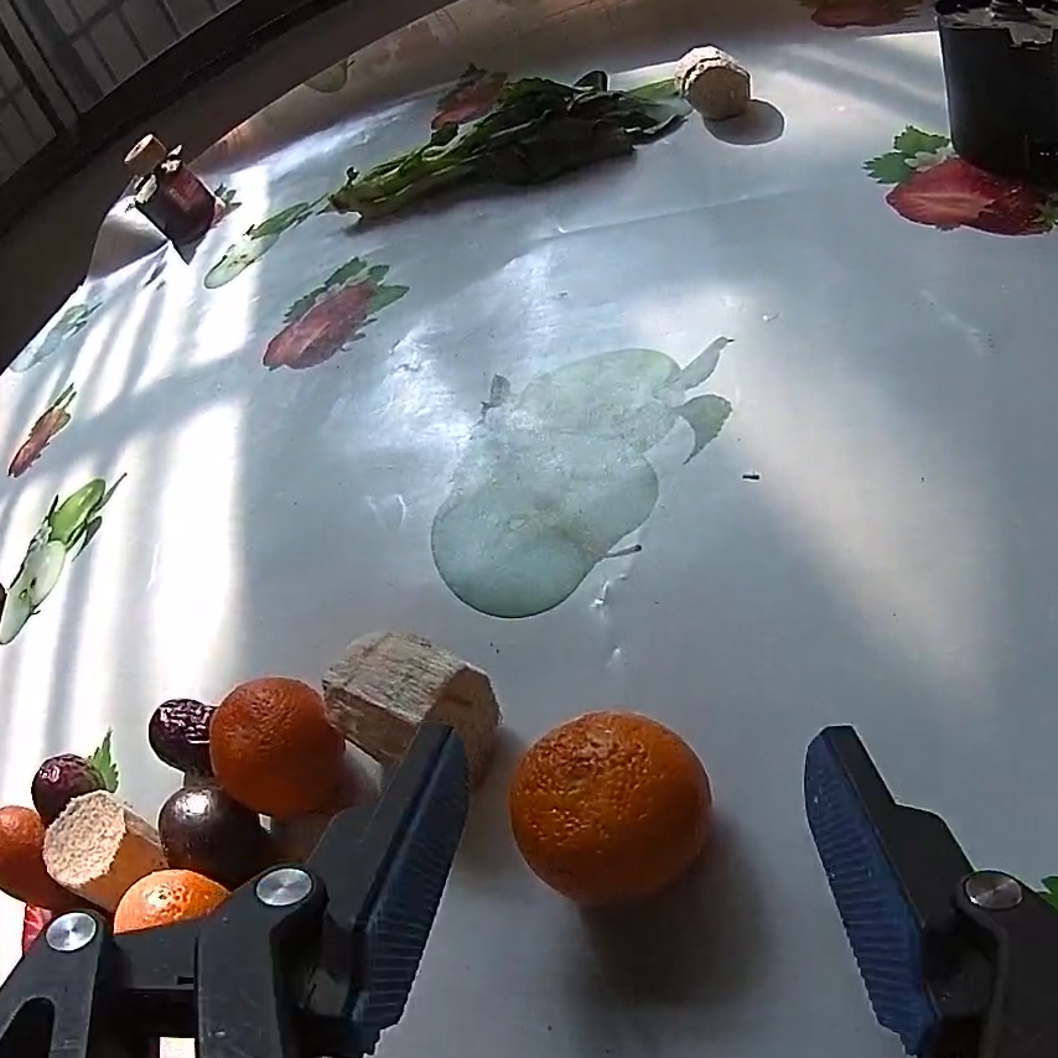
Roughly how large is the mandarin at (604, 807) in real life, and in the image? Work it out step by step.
Actual size ≈ 3.3 cm
Opposite edges: (509, 807), (710, 807)
Apparent size = 710 − 509 = 201 px
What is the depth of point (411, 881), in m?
0.086
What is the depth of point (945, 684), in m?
0.131
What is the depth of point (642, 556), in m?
0.172
